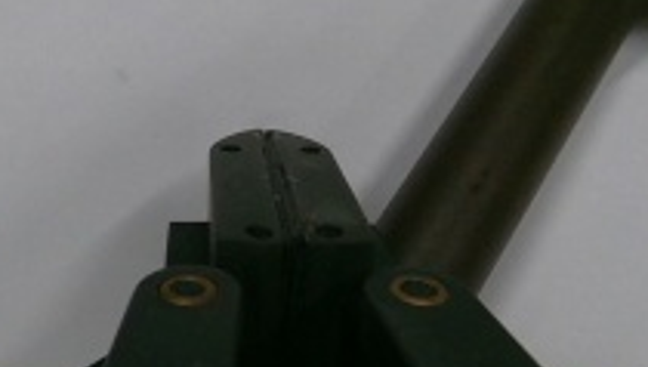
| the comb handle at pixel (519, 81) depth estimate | 4.6 inches |
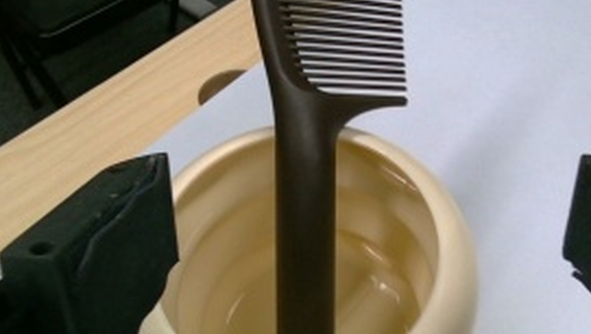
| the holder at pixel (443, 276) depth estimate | 4.8 inches |
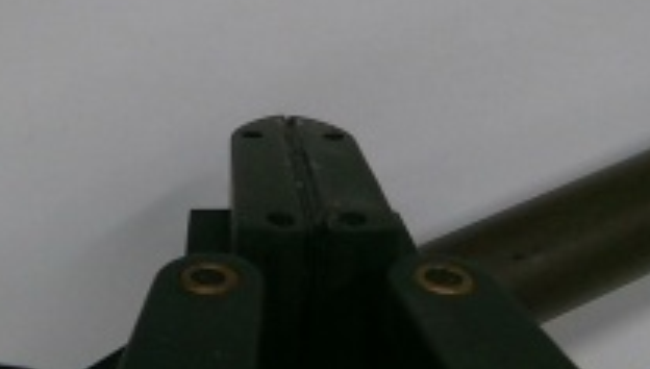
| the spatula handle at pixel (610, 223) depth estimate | 4.3 inches |
